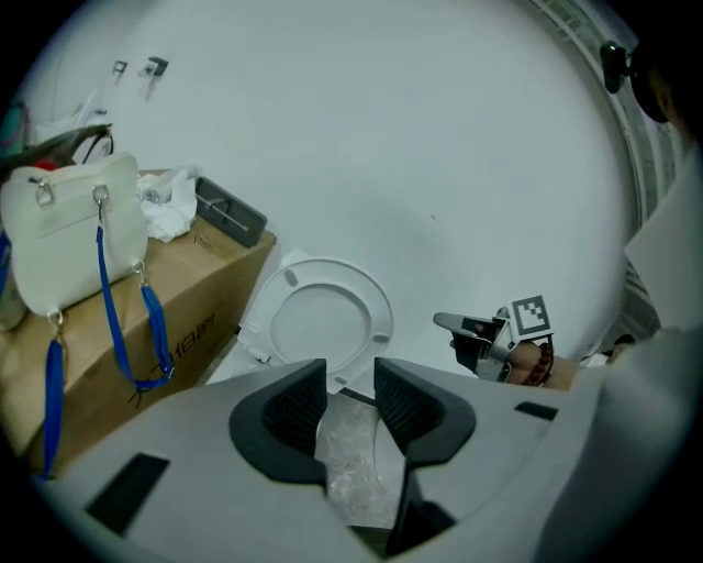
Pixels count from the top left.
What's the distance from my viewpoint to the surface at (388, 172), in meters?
0.467
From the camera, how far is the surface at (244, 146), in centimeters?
44.8
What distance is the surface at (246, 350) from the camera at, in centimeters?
45.1
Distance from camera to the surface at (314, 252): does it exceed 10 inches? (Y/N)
Y.
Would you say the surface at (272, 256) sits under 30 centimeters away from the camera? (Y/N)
N.
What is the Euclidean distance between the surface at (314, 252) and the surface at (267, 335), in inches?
12.9
